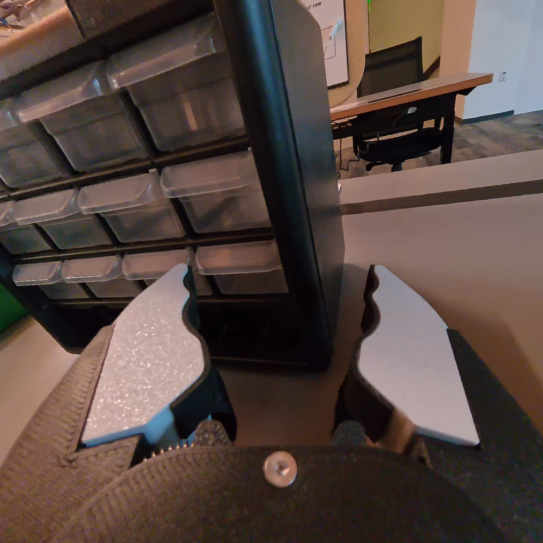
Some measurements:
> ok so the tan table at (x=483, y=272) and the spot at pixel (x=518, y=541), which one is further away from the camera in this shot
The tan table at (x=483, y=272)
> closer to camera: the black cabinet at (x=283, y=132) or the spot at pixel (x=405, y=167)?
The black cabinet at (x=283, y=132)
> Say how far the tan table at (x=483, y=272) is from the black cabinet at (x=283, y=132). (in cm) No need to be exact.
23 cm
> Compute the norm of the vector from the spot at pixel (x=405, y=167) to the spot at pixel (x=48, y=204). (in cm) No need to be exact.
316 cm
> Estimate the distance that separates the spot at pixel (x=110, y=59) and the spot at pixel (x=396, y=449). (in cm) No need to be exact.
17 cm
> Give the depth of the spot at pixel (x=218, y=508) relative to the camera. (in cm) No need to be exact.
4 cm
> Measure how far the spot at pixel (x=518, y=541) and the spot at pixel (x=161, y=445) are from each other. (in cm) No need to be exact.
7 cm
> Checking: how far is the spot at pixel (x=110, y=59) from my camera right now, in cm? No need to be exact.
12 cm
